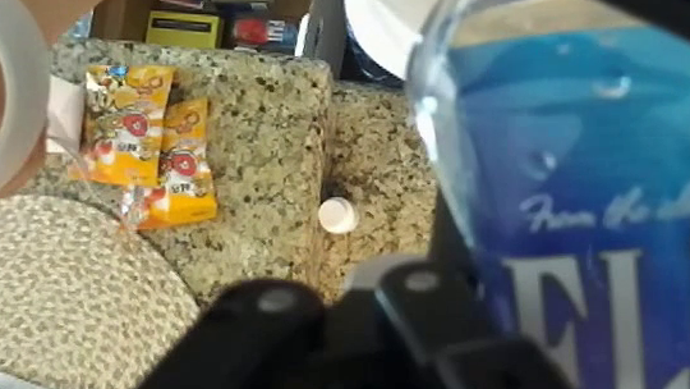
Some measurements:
Measured from the camera, pixel (553,343) is 13.2cm away.
In the comparison between pixel (344,158) and pixel (601,294), the closer to the camera is pixel (601,294).
From the viewpoint of this photo, pixel (557,356) is 13.2cm away.
The Euclidean distance from pixel (553,343) to pixel (601,294) measures 1.0cm.
The z-distance from the camera to pixel (559,251) is 13.0cm.
By my estimate, pixel (207,379) is 10.7cm from the camera.
In this image, the depth of pixel (534,222) is roughly 13.0cm.
